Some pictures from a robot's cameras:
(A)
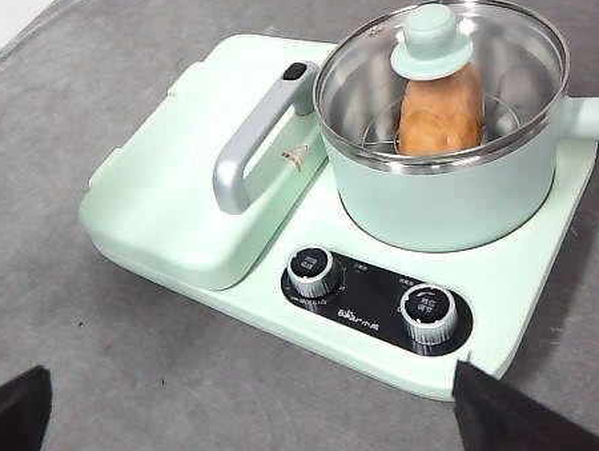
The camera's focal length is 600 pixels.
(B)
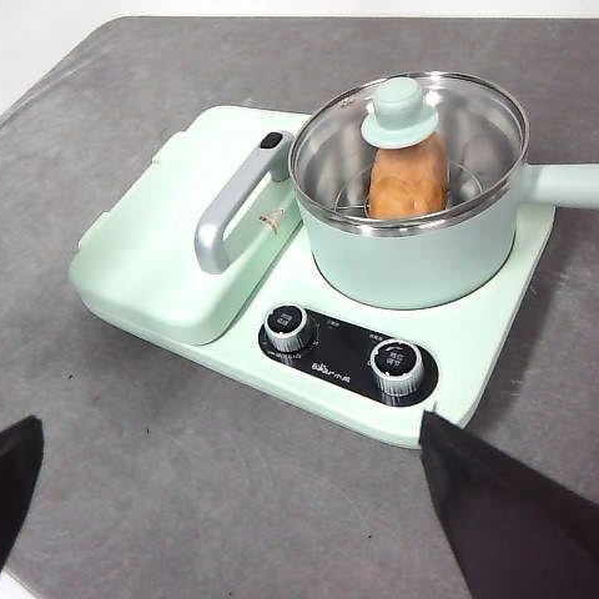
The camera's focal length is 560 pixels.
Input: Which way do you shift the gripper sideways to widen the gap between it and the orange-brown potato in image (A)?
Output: left
